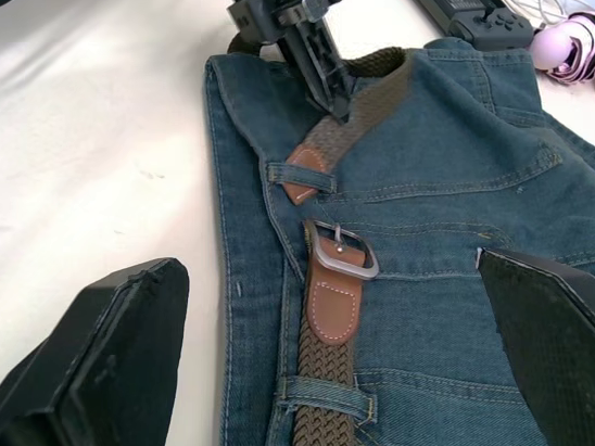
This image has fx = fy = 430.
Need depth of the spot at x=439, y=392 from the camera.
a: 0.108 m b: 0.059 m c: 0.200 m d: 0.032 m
c: 0.200 m

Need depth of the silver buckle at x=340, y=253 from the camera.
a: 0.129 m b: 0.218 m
b: 0.218 m

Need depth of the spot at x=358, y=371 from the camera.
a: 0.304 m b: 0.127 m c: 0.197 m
c: 0.197 m

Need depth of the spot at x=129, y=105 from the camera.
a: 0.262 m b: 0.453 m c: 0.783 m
a: 0.262 m

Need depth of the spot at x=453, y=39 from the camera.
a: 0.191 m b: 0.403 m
b: 0.403 m

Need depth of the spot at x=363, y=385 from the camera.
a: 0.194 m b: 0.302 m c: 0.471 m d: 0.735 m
a: 0.194 m

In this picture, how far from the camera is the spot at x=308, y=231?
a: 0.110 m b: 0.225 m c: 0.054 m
b: 0.225 m

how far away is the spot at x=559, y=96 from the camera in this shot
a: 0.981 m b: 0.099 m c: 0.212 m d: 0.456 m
d: 0.456 m

